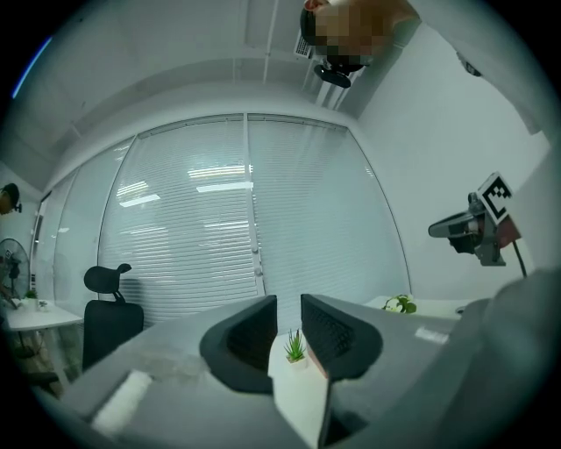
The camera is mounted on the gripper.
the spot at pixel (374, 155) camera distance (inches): 43.0
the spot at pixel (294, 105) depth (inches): 43.7
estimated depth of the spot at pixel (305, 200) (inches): 30.8
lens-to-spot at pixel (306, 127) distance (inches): 40.3
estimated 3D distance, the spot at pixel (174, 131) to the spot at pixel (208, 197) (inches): 29.9
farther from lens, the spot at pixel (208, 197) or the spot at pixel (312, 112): spot at pixel (312, 112)
